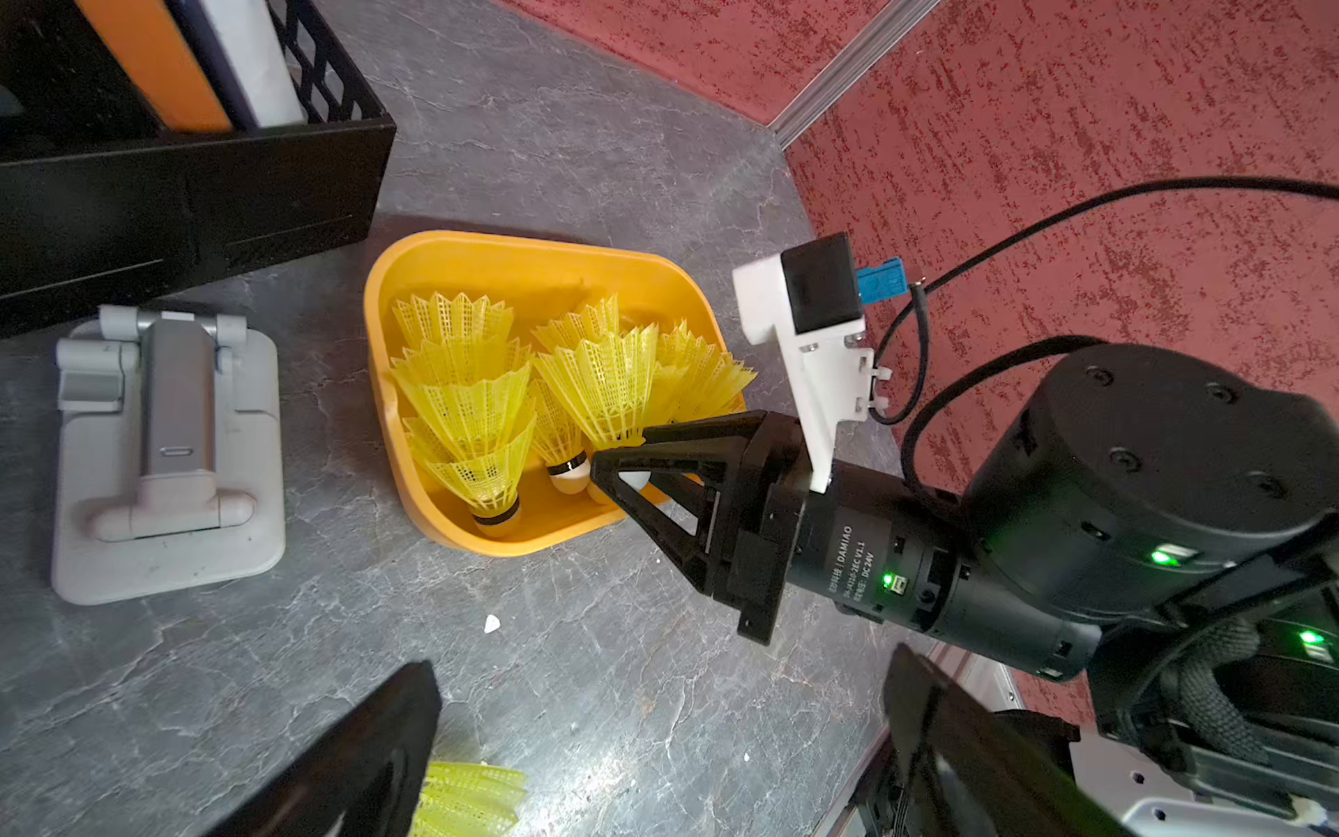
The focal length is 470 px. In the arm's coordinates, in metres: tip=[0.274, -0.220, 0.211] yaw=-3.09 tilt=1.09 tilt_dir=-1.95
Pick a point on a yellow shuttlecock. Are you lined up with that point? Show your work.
Yellow shuttlecock: pixel (560, 448)
Where the gripper would land, going straight down: (412, 673)
Error right in the image ~ 0.051 m
Error up in the image ~ 0.116 m
Image right, in the arm's axes = (cos(yaw), sin(yaw)) = (cos(-3.09), sin(-3.09)) = (-0.999, -0.052)
Image up, in the arm's axes = (-sin(yaw), cos(yaw)) = (0.052, -0.999)
Move = error right * image right + error up * image up = 0.051 * (-0.999, -0.052) + 0.116 * (0.052, -0.999) = (-0.045, -0.119) m
Goal = tip + move = (0.274, -0.220) + (-0.045, -0.119) = (0.229, -0.339) m
Distance to move = sqrt((-0.045)**2 + (-0.119)**2) = 0.127 m
Lined up (within 0.02 m)? 0.127 >= 0.02, so no
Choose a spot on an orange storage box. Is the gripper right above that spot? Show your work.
Orange storage box: pixel (546, 277)
Where the gripper would land, going straight down: (412, 673)
Error right in the image ~ 0.022 m
Error up in the image ~ 0.220 m
Image right, in the arm's axes = (cos(yaw), sin(yaw)) = (cos(-3.09), sin(-3.09)) = (-0.999, -0.052)
Image up, in the arm's axes = (-sin(yaw), cos(yaw)) = (0.052, -0.999)
Move = error right * image right + error up * image up = 0.022 * (-0.999, -0.052) + 0.220 * (0.052, -0.999) = (-0.011, -0.221) m
Goal = tip + move = (0.274, -0.220) + (-0.011, -0.221) = (0.263, -0.441) m
Distance to move = sqrt((-0.011)**2 + (-0.221)**2) = 0.221 m
Lined up (within 0.02 m)? 0.221 >= 0.02, so no
